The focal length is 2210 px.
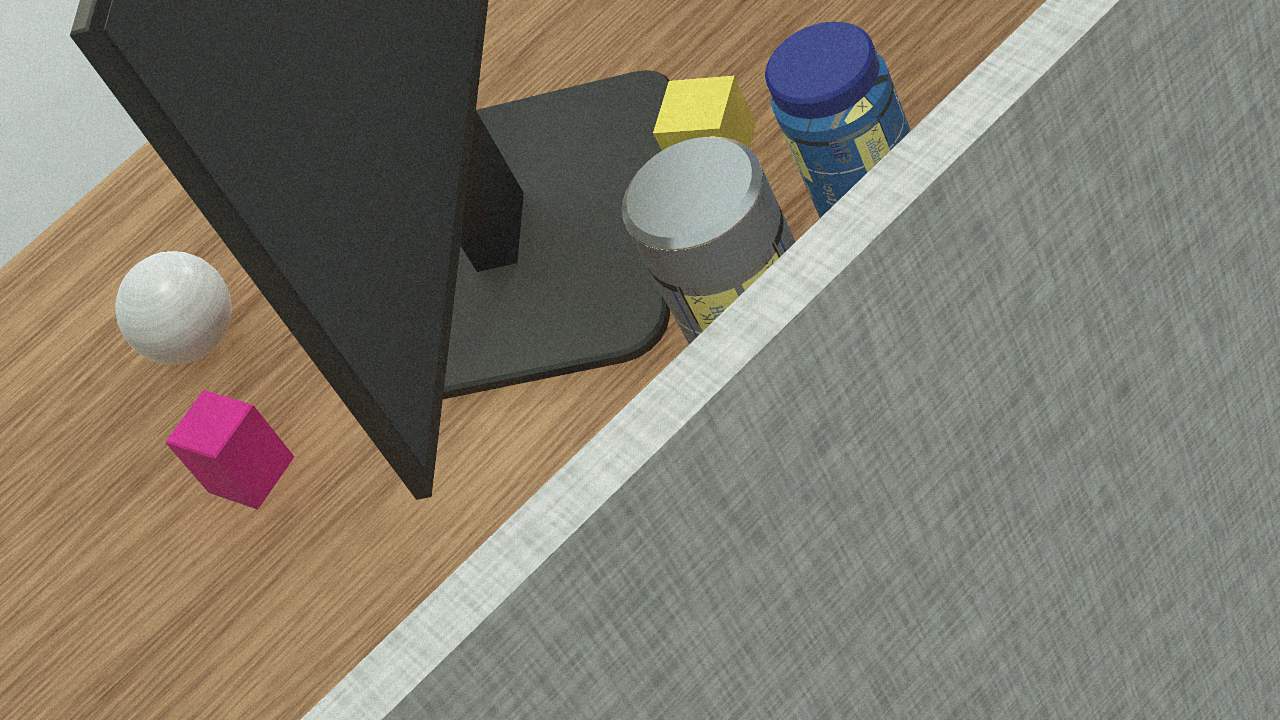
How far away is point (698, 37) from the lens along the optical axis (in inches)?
52.64

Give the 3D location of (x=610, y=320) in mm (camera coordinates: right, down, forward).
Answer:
(-16, -21, 1203)

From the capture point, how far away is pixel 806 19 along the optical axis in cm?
131.3

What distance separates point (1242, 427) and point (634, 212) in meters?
0.373

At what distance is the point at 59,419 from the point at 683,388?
2.596ft

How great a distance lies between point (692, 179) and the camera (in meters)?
1.102

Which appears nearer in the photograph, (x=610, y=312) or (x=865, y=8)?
(x=610, y=312)

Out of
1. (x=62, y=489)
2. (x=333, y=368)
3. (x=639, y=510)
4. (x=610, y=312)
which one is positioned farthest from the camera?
(x=62, y=489)

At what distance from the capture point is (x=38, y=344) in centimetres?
137.7

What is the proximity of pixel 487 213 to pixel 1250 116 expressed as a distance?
57.1 cm

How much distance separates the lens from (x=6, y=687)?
47.49 inches

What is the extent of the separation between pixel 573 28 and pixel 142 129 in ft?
1.825

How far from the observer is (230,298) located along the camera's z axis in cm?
130.5

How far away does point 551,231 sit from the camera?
126.3 centimetres

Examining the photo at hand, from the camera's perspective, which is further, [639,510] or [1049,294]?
[1049,294]

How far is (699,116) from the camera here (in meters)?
1.233

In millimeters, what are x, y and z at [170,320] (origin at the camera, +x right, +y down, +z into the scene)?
(-269, -23, 1268)

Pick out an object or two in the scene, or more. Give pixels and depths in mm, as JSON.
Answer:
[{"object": "monitor", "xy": [382, 188], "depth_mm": 1062}, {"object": "block", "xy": [230, 449], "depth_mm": 1193}]
